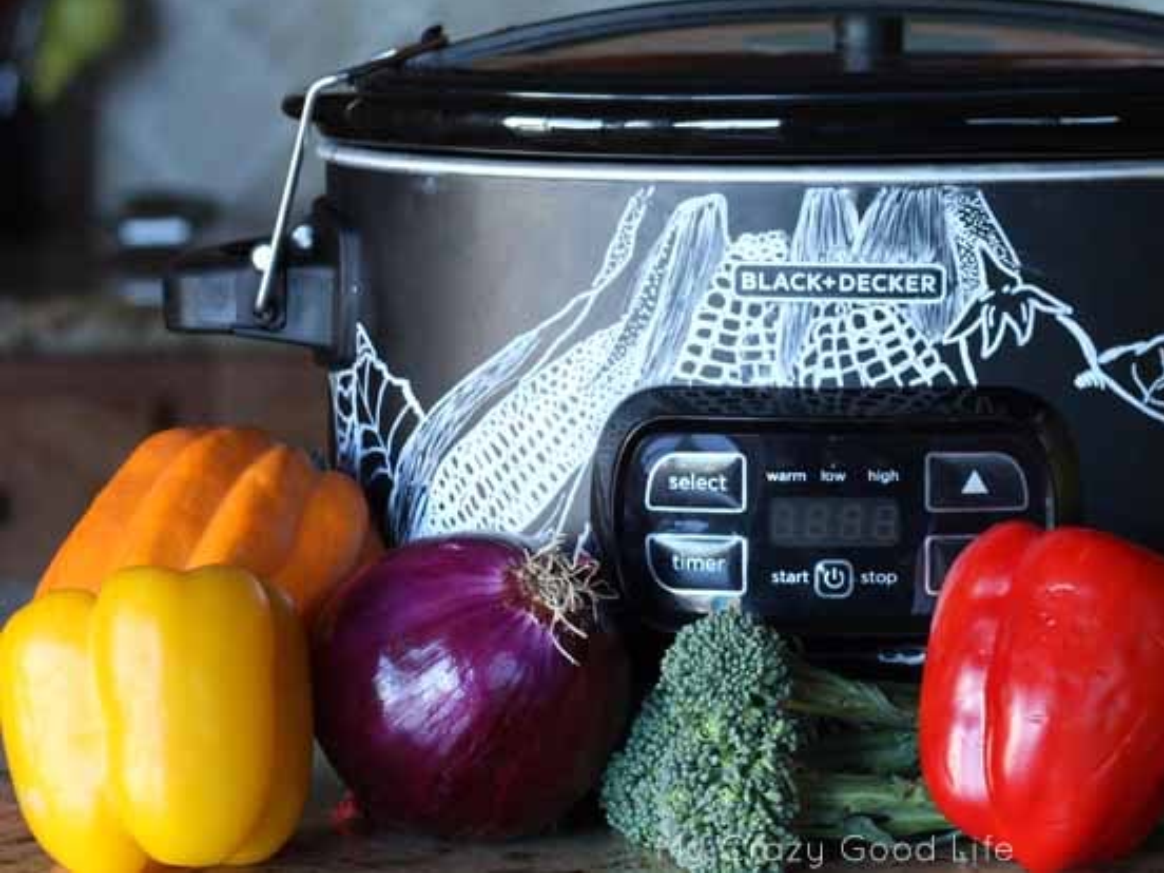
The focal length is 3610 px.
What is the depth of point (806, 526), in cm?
105.7
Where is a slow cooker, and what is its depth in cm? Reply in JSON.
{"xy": [863, 277], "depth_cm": 104.6}
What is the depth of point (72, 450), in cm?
202.9
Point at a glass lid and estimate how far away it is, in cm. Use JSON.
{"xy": [871, 74], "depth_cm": 106.2}
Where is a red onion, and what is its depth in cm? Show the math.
Location: (469, 686)
Edges: (317, 686), (625, 686)
Span in the image = 625 − 317 = 308 px
Physical span ≈ 8.6 cm
Distance = focal length × physical span ÷ span in the image = 3610 × 8.6 ÷ 308 = 100.8 cm
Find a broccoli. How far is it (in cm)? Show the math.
Location: (764, 755)
Edges: (621, 751), (916, 760)
Span in the image = √((916 − 621)² + (760 − 751)²) = 295 px
Physical span ≈ 8.3 cm
Distance = focal length × physical span ÷ span in the image = 3610 × 8.3 ÷ 295 = 101.6 cm
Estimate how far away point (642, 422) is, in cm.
106.1
